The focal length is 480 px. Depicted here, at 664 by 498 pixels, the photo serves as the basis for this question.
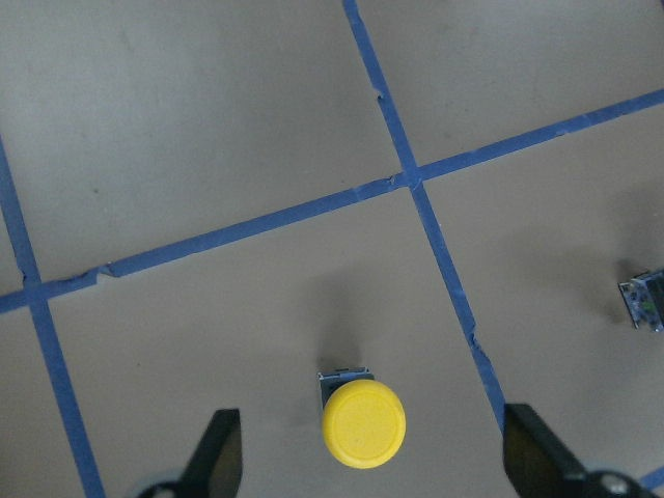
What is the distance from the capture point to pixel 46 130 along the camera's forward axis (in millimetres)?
295

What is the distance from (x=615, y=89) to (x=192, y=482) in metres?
0.372

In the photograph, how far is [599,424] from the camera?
1.007 ft

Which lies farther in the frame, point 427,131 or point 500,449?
point 427,131

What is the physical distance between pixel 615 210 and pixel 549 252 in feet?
0.194

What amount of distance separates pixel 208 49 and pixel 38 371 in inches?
8.73

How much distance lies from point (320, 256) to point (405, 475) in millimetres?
141

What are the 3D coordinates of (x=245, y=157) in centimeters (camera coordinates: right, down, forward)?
(-5.6, -5.8, 30.7)

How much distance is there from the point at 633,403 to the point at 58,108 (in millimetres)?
410

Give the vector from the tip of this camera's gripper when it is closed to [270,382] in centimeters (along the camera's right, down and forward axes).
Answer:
(-5.0, 2.2, 12.8)

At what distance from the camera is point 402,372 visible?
29.7 centimetres

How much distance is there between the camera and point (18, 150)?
0.291m

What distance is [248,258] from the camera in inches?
11.70

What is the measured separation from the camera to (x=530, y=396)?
0.304m

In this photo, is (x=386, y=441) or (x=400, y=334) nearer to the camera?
(x=386, y=441)

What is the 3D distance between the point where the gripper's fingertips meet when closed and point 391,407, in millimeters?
63

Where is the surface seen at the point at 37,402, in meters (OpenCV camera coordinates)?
(-0.167, 0.086, 0.271)

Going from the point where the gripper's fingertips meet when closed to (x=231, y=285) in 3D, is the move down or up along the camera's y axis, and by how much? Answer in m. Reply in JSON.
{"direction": "up", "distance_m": 0.035}

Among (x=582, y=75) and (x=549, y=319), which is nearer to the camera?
(x=549, y=319)

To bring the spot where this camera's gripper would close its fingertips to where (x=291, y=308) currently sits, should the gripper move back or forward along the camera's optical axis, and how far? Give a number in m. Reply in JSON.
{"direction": "forward", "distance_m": 0.136}

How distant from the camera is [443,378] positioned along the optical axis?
300 mm

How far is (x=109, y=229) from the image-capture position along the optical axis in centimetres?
29.1

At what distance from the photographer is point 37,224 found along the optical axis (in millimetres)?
286

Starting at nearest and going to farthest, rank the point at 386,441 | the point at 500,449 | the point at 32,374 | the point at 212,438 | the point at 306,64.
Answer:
the point at 212,438 → the point at 386,441 → the point at 32,374 → the point at 500,449 → the point at 306,64

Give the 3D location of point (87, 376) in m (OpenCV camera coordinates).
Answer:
(-0.141, 0.073, 0.277)

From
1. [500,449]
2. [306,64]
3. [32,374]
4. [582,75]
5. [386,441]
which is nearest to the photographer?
[386,441]

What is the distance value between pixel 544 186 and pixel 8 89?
34.9 centimetres
